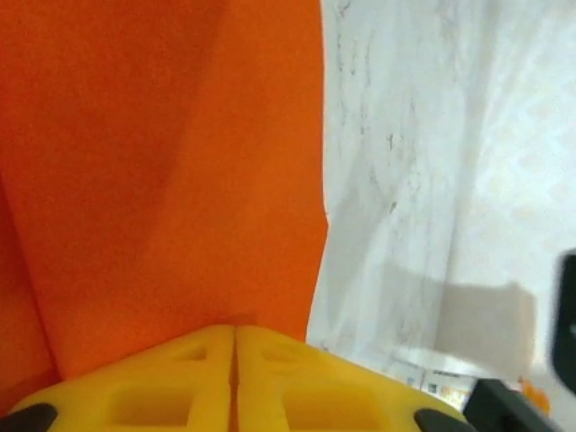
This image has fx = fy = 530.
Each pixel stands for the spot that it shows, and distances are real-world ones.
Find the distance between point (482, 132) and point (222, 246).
694 millimetres
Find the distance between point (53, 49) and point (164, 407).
49 millimetres
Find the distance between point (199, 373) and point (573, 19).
772 millimetres
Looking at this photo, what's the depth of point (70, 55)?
61 millimetres
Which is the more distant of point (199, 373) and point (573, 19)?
Point (573, 19)
